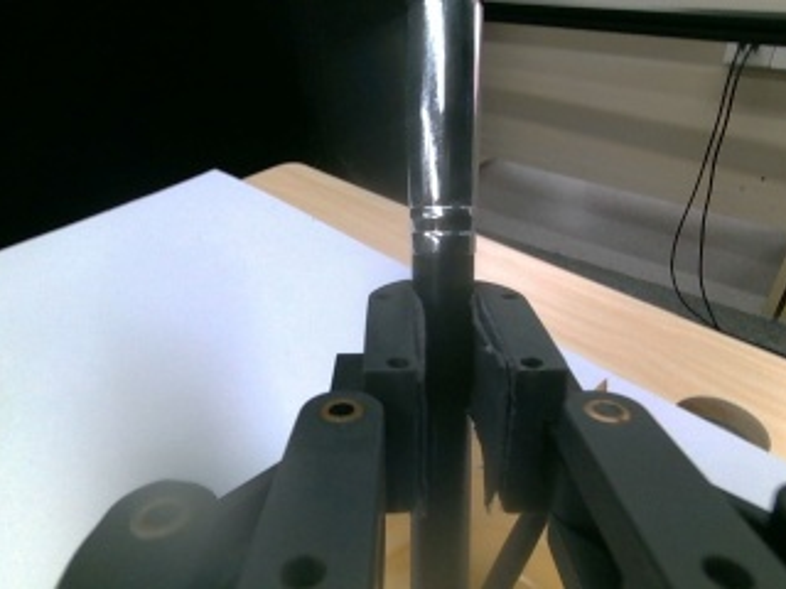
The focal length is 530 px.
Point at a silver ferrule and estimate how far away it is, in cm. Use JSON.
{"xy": [435, 197], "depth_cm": 8.5}
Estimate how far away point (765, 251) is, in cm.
126.1
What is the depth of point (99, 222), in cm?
53.0
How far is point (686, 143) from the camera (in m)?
1.25
